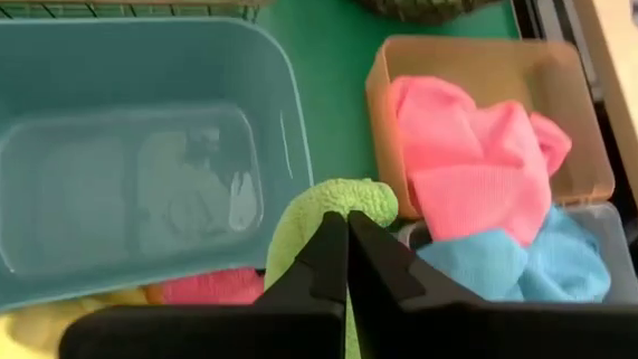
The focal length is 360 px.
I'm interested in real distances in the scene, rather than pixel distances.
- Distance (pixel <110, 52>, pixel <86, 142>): 10.6 cm
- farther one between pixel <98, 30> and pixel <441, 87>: Pixel <441, 87>
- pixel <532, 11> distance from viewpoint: 50.8 cm
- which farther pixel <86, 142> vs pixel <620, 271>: Pixel <620, 271>
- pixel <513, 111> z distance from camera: 40.4 cm
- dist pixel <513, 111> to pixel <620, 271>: 21.0 cm
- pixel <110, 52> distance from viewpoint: 27.3 cm
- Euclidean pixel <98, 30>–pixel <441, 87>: 33.4 cm
